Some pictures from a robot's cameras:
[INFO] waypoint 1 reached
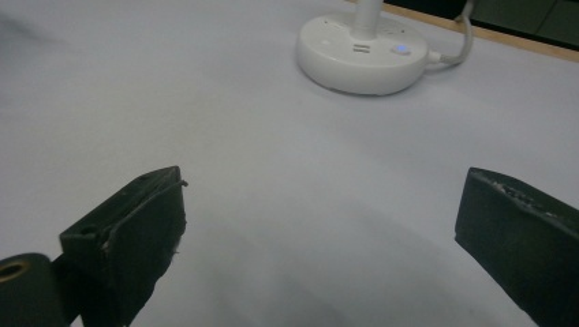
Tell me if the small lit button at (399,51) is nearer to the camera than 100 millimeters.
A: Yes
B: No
B
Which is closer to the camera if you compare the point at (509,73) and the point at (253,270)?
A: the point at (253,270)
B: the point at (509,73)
A
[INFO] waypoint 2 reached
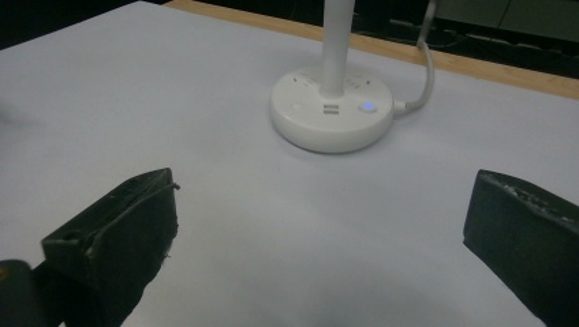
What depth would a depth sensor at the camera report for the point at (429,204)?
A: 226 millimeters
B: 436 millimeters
A
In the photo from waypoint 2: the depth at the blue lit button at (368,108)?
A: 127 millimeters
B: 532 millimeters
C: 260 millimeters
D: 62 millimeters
C
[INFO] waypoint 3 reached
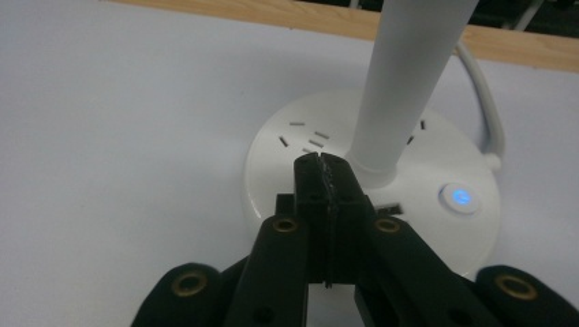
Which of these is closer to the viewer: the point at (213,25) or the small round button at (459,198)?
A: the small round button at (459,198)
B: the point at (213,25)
A
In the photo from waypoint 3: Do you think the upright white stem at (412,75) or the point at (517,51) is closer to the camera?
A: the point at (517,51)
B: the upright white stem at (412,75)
B
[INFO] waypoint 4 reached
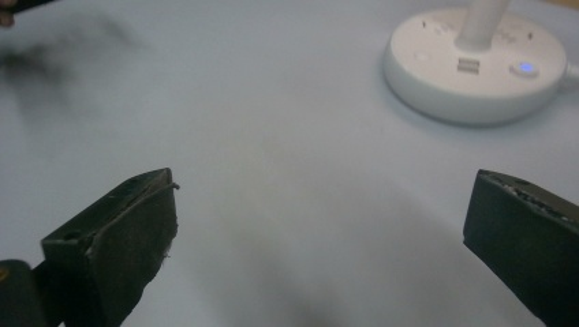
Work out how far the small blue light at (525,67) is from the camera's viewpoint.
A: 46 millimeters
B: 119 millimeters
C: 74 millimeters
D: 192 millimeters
D
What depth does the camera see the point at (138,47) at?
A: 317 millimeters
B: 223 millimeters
A
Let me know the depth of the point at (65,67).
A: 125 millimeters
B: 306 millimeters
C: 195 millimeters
B
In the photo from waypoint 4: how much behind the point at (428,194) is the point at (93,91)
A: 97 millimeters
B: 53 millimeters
A
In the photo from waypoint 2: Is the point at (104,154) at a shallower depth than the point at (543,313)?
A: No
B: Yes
A
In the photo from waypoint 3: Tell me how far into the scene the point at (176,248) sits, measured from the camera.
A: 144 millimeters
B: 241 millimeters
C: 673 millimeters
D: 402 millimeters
A
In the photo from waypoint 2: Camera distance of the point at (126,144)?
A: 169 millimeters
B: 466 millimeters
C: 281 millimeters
C
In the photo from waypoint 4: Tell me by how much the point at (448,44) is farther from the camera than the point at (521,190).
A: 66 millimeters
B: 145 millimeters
B
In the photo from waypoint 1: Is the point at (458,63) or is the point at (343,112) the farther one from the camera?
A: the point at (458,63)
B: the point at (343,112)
A
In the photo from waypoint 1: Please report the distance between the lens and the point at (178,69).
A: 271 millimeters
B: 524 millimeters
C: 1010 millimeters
A
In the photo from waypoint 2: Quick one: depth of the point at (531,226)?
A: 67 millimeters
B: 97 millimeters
A
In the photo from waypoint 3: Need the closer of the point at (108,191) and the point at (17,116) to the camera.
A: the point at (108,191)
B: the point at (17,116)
A
